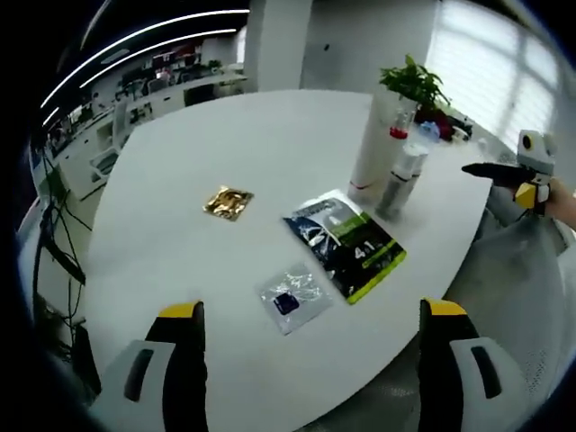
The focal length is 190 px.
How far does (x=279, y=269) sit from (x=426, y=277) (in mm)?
205

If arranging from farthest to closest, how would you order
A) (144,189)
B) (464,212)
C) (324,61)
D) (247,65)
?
(324,61) > (247,65) > (464,212) > (144,189)

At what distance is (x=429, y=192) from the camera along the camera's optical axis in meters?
0.371

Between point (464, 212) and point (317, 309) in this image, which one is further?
point (464, 212)

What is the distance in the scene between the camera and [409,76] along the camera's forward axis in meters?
0.674

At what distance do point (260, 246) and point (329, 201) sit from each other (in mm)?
133

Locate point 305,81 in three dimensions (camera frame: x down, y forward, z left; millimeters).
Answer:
(-2515, 2741, 21)

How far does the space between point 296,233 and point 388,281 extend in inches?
5.39

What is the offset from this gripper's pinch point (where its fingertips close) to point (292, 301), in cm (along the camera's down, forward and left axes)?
(3.7, 7.1, 1.2)

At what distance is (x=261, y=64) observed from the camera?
1836 millimetres

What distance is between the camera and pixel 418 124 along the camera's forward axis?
814 mm

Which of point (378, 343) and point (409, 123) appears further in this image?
point (409, 123)

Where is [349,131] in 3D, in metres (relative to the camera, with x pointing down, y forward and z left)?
(-0.278, 0.534, -0.133)

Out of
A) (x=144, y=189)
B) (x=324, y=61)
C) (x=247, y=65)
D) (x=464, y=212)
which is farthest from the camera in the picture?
(x=324, y=61)

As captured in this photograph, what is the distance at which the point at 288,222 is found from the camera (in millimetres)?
264

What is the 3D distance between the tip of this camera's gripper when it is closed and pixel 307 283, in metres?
0.090

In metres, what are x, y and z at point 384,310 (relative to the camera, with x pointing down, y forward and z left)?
(0.105, 0.194, -0.092)

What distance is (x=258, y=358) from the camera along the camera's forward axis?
0.150m

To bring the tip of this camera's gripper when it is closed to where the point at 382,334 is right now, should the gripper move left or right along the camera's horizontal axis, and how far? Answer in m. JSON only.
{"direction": "right", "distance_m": 0.088}

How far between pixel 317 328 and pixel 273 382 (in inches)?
2.97

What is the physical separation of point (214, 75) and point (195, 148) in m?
3.287

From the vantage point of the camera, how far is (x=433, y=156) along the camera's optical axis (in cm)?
53.3

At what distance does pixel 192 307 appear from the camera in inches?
3.31

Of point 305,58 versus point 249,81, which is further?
point 305,58

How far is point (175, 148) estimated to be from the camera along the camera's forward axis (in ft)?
1.308

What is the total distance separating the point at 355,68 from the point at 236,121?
259.6cm

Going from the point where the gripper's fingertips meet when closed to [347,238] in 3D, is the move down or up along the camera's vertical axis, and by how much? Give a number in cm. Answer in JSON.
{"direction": "up", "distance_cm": 2.8}
